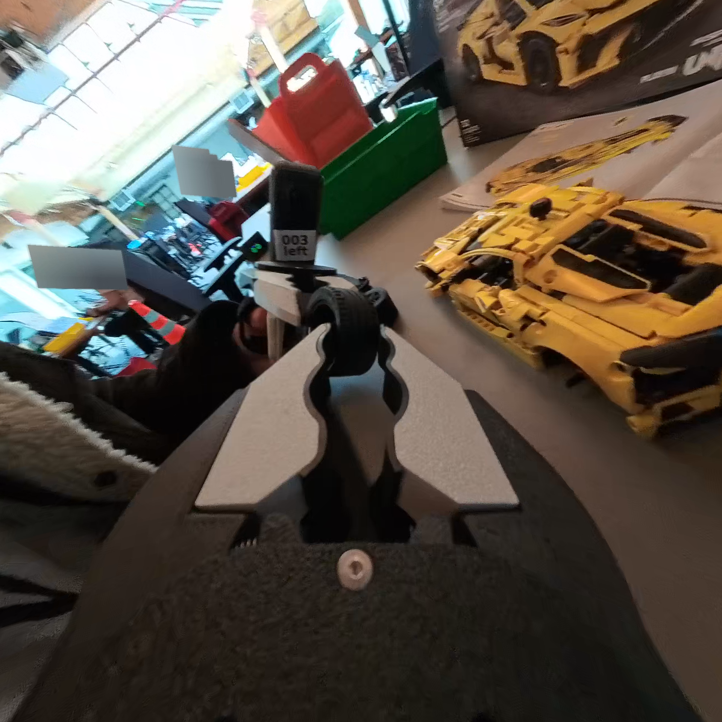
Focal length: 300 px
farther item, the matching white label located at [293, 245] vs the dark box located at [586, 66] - the dark box
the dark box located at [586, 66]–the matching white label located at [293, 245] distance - 43.7cm
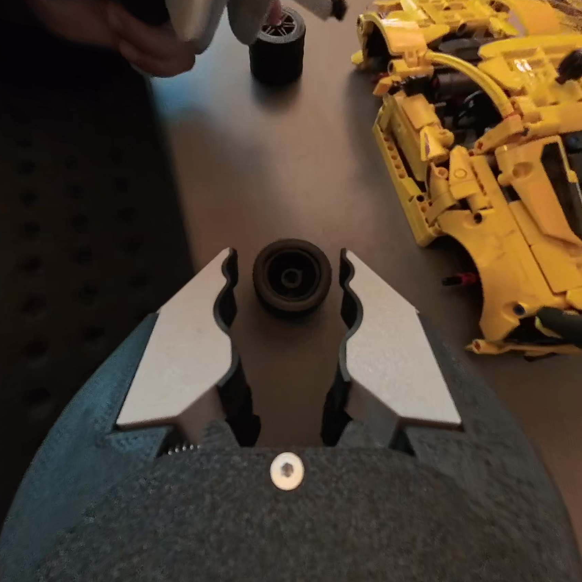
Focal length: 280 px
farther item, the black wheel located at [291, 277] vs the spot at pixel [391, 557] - the black wheel located at [291, 277]
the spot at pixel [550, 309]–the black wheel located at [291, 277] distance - 11.8cm
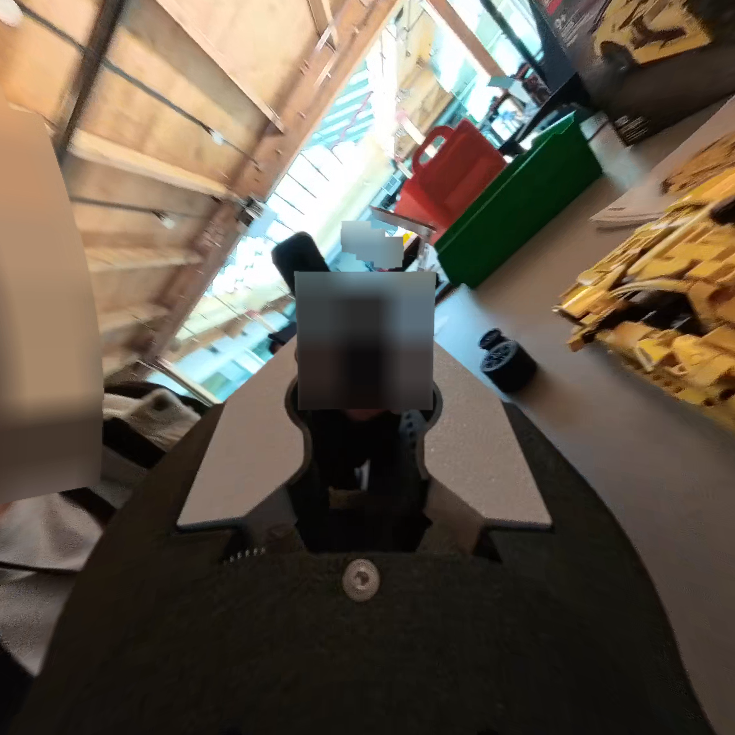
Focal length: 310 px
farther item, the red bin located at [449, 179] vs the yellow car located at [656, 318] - the red bin
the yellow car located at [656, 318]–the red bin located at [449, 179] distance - 103.2cm
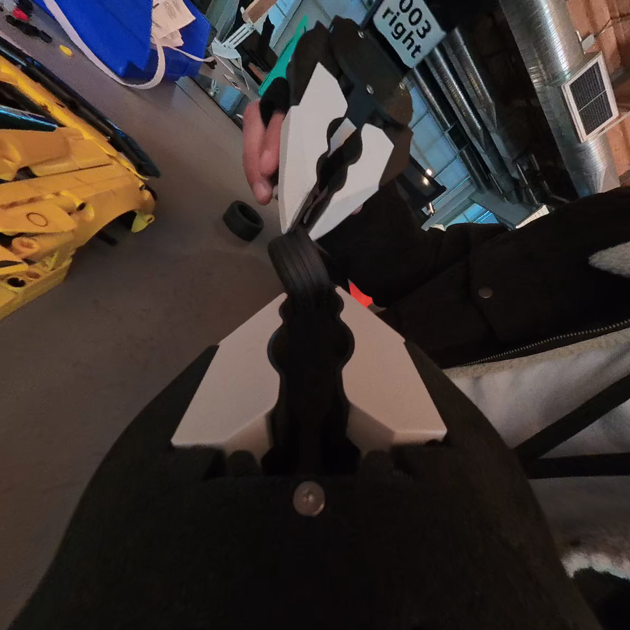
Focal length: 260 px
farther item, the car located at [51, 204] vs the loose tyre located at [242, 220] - the loose tyre
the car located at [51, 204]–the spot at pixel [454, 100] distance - 687.7cm
